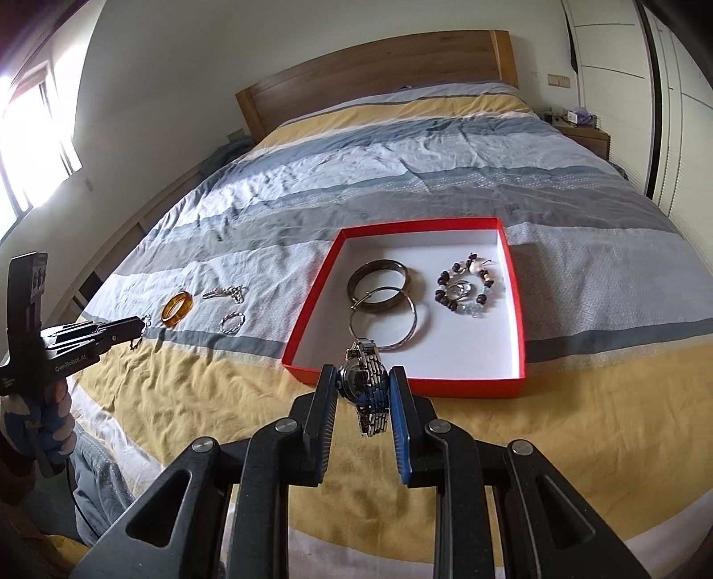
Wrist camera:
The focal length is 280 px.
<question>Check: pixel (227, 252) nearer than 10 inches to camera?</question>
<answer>no</answer>
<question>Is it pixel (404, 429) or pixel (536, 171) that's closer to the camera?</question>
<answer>pixel (404, 429)</answer>
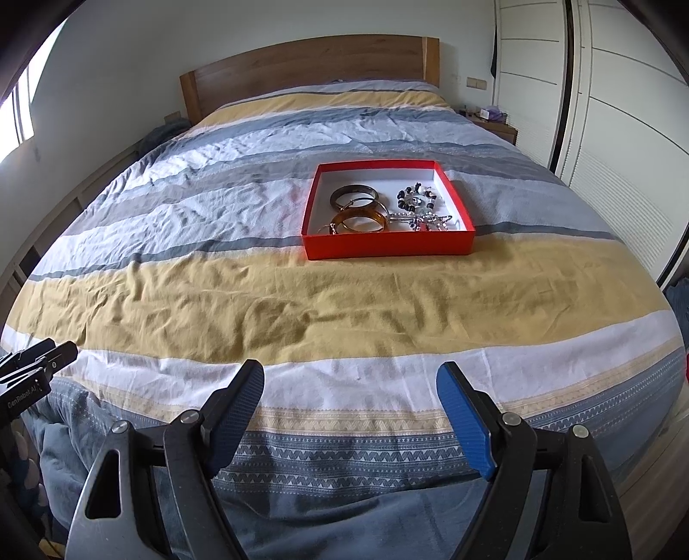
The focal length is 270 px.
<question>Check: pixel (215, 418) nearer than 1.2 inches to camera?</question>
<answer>no</answer>
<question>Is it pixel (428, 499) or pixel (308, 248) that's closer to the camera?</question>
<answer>pixel (428, 499)</answer>
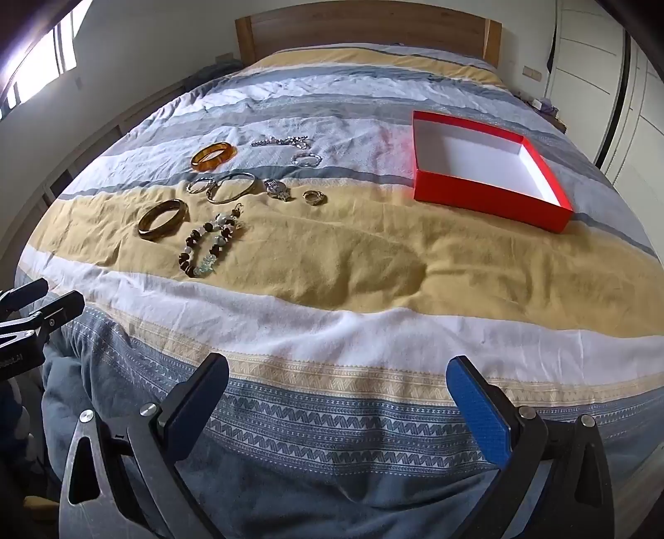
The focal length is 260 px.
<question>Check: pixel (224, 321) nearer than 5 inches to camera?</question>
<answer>no</answer>
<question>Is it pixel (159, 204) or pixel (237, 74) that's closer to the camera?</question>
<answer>pixel (159, 204)</answer>
